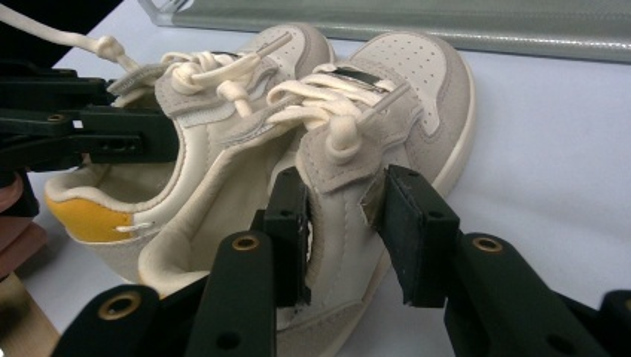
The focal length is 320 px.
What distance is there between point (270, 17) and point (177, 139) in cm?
17.0

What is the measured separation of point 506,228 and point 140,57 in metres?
0.326

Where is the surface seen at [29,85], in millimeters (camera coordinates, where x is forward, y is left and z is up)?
(150, 134, 43)

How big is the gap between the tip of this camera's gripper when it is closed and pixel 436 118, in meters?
0.046

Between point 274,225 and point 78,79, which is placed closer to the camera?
point 274,225

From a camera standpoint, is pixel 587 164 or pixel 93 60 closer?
pixel 587 164

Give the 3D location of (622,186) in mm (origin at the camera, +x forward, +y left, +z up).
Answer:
(117, -112, -3)

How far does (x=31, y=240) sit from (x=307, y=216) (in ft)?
0.600

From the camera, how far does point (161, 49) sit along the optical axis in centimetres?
29.8

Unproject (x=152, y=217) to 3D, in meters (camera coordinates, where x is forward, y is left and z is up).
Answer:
(0.101, 0.051, -0.012)

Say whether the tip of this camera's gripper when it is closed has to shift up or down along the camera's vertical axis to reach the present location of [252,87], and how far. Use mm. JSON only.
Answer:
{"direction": "up", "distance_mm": 43}

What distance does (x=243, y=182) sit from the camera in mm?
106

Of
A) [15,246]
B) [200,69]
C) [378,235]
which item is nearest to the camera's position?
[378,235]

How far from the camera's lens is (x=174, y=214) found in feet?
0.333

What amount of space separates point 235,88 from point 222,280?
0.077 m

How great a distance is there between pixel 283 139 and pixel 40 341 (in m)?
0.175

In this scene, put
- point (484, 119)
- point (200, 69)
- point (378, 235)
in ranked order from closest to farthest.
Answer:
point (378, 235), point (200, 69), point (484, 119)

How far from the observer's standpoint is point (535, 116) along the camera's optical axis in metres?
0.143

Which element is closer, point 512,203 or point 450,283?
point 450,283

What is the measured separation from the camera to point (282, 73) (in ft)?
0.490

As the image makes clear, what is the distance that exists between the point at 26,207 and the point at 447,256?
18.3 centimetres

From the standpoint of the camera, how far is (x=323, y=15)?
0.760 ft

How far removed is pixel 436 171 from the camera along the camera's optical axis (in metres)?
0.116

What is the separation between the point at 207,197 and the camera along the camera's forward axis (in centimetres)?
9.9

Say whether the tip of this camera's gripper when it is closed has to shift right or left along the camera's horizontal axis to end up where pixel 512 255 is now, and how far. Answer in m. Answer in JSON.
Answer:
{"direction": "right", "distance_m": 0.030}

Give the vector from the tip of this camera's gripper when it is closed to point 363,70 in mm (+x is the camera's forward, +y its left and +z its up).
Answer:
(14, -10, 48)

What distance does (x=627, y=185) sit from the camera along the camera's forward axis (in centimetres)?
11.6
